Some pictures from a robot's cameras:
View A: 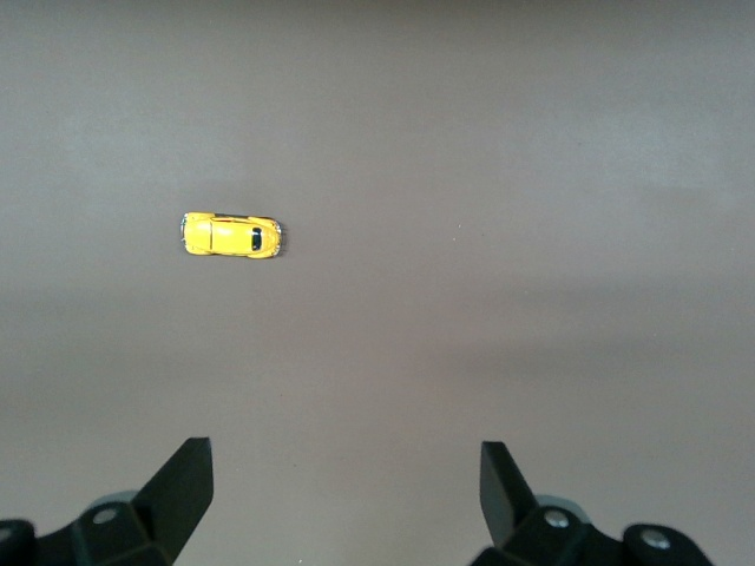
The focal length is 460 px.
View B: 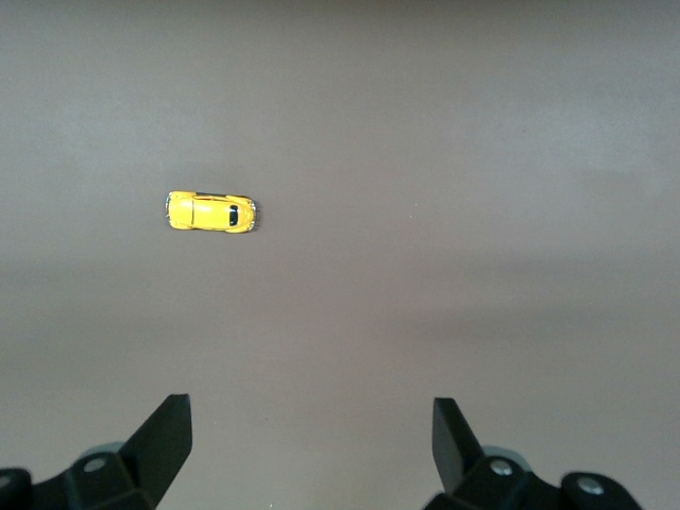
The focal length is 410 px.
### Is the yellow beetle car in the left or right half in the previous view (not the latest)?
left

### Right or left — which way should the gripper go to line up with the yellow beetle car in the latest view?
left

